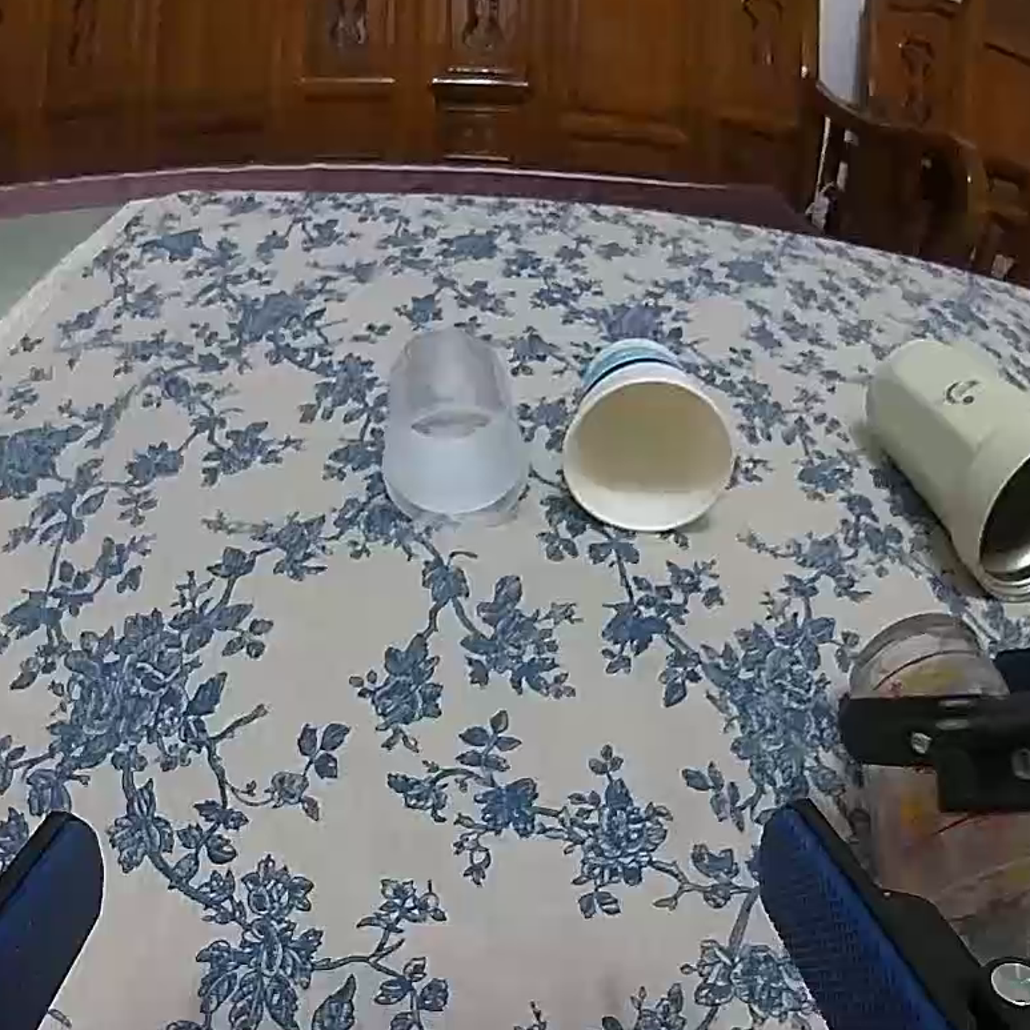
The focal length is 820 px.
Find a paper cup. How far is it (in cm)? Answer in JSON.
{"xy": [652, 444], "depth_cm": 33.2}
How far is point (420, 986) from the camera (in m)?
0.201
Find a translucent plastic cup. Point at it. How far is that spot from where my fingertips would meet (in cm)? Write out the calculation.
Where the fingertips would meet: at (431, 797), depth ≈ 13.1 cm
Translucent plastic cup: at (452, 444), depth ≈ 33.0 cm
Forward = object depth - fingertip depth = 33.0 - 13.1 = 19.9 cm
Right of the fingertips ≈ 0.8 cm
Down from the fingertips ≈ -9.1 cm
Straight-line distance = √(forward² + right² + down²) = √(19.9² + 0.8² + (-9.1)²) = 21.9 cm
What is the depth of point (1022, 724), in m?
0.135
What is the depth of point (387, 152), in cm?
126.0
